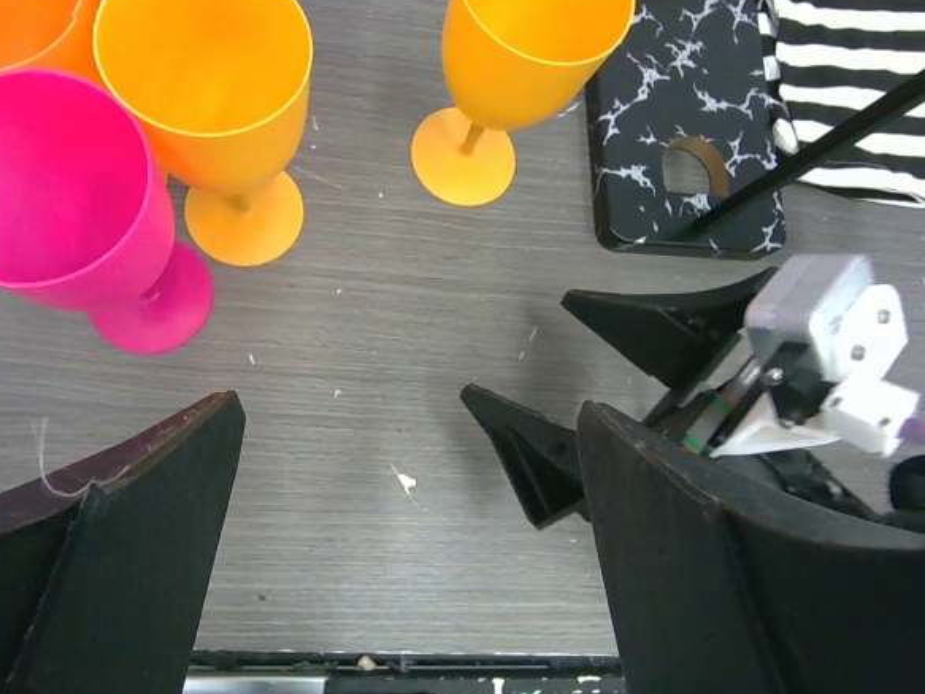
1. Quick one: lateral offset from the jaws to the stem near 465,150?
1.3 in right
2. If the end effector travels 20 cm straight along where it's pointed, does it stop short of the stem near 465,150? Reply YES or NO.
YES
